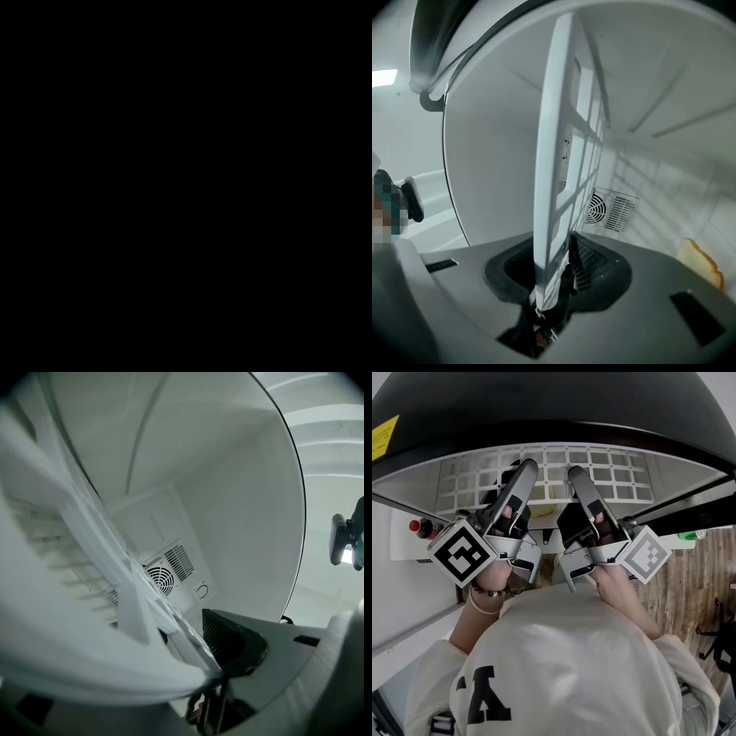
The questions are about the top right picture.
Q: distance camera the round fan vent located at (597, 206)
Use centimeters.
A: 22.6
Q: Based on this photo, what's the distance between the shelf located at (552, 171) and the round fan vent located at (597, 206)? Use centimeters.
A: 21.5
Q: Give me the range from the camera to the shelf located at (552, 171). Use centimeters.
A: 4.5
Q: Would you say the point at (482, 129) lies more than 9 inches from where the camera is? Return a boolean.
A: false
